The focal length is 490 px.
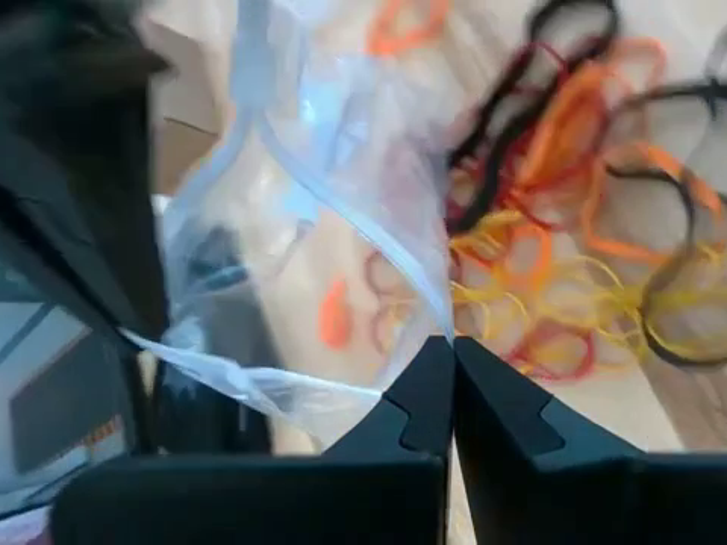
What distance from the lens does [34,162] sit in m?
0.112

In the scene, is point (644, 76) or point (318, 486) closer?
point (318, 486)

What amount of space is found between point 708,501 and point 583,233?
0.228 metres

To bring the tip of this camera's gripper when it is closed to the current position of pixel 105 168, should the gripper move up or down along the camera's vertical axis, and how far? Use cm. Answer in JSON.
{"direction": "up", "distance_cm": 4.6}

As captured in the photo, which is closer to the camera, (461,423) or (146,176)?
(461,423)

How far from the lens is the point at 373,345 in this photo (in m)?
0.319

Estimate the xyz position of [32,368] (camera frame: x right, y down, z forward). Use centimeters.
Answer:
(-166.1, 48.6, 261.6)

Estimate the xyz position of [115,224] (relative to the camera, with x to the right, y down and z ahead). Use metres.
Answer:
(-0.064, -0.012, 0.133)

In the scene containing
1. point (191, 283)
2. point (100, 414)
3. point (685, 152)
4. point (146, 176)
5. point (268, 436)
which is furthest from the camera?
point (100, 414)

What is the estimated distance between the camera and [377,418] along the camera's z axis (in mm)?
67

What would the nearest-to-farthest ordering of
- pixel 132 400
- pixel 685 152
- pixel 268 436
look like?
pixel 685 152 → pixel 268 436 → pixel 132 400

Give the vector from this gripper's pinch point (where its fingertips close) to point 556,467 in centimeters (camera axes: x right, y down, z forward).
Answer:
(0.1, 0.2, -5.5)

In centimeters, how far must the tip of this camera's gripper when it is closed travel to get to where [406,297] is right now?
19.8

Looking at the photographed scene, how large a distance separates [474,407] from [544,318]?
0.187m

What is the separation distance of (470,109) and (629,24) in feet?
0.302

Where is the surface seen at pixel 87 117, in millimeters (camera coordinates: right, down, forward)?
(-65, -37, 123)

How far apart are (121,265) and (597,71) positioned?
228mm

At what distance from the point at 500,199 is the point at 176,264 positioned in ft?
0.944

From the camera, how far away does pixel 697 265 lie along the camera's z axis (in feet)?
0.683

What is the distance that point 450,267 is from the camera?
0.285 meters

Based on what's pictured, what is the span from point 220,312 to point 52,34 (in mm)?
312

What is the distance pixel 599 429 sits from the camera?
0.063 metres

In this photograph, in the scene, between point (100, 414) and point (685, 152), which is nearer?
point (685, 152)

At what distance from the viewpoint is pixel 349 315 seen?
0.333 m

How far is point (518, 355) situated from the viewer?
0.256 m

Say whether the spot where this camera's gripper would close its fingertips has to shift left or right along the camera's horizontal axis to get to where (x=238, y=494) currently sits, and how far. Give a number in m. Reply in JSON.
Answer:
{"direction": "left", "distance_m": 0.029}

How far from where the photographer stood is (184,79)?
0.431 meters
